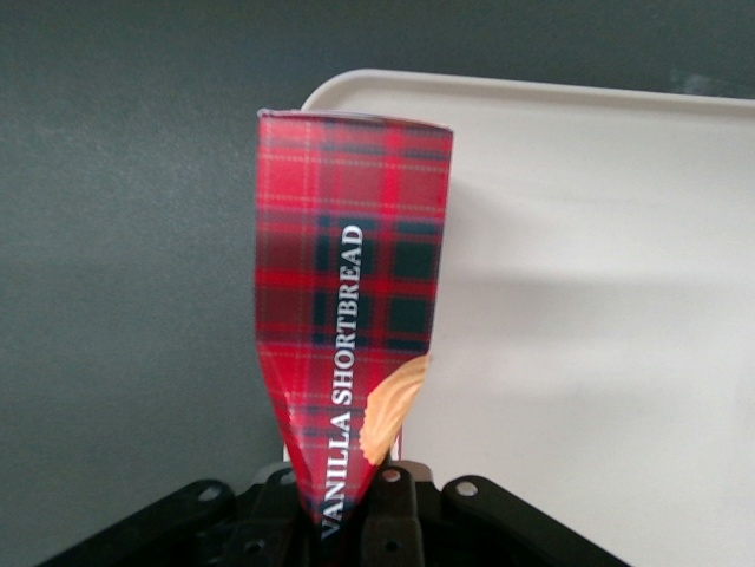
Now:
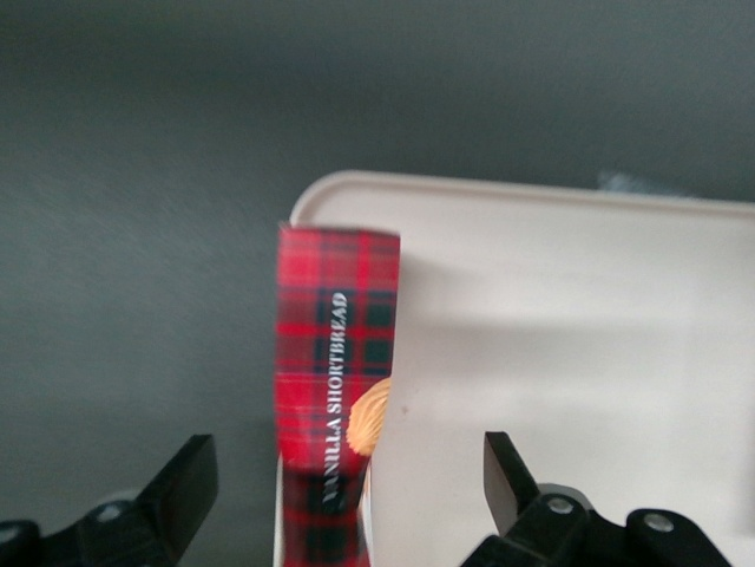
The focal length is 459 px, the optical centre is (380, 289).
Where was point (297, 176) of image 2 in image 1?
[301, 79]
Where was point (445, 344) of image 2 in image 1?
[488, 293]
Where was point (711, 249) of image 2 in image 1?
out of view
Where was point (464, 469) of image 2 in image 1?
[508, 444]
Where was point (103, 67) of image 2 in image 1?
out of view
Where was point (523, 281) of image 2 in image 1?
[587, 215]
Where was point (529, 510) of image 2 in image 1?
on the gripper
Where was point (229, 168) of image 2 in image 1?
[214, 69]
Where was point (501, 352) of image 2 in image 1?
[558, 304]
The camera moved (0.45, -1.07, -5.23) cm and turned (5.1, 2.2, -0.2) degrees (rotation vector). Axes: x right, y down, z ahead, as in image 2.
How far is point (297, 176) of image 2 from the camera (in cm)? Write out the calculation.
Match in image 1: (301, 79)
Lens distortion: small
Without the rotation = (301, 79) rotated by (-5.1, -2.2, 0.2) degrees = (287, 125)
Disparity in y = 125 − 176 = -51 px
Pixels from centre = 125 − 289 = -164 px
Depth = (focal length × move down − pixels from centre × move ahead) ÷ disparity = (459 × (-1.07) − (-164) × (-5.23)) ÷ (-51) = (-491.13 − 857.72) ÷ (-51) = -1348.85 ÷ (-51) = 26.4 cm
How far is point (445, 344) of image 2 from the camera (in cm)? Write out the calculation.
Match in image 1: (488, 293)
Lens distortion: small
Without the rotation = (488, 293) rotated by (-5.1, -2.2, 0.2) degrees = (470, 334)
Disparity in x = 470 − 445 = 25 px
Pixels from centre = 470 − 380 = 90 px
Depth = (focal length × move right − pixels from centre × move ahead) ÷ disparity = (459 × 0.45 − 90 × (-5.23)) ÷ 25 = (206.55 − (-470.7)) ÷ 25 = 677.25 ÷ 25 = 27.1 cm
